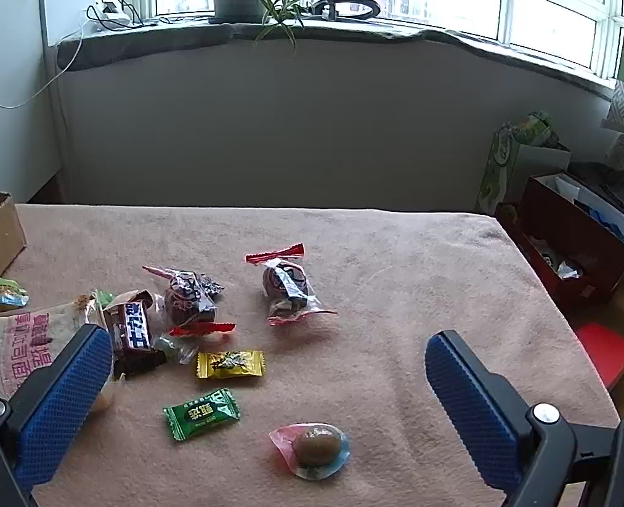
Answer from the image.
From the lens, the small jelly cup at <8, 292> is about 25.8 centimetres away.
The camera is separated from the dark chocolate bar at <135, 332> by 25.2 centimetres.
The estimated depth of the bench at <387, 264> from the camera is 37.1 centimetres.
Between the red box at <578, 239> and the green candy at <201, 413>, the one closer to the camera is the green candy.
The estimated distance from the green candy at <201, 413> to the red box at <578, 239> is 77.1 centimetres.
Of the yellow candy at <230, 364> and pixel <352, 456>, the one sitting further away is the yellow candy at <230, 364>.
